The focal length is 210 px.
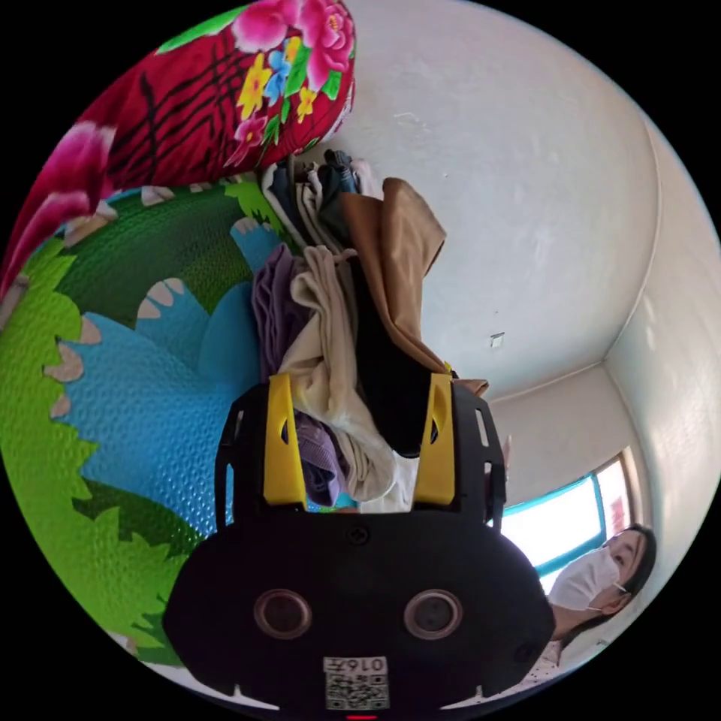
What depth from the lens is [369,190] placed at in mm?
524

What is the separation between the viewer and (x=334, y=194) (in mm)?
501
